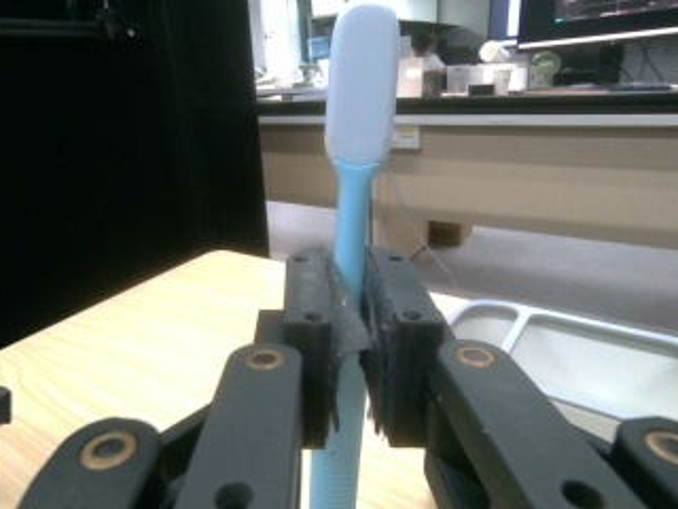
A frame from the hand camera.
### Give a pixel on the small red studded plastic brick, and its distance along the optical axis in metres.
small red studded plastic brick not visible

### Is a blue toothbrush in the frame? (yes/no)
yes

### Camera-to-spot at (246, 227) range?
roughly 1.55 m

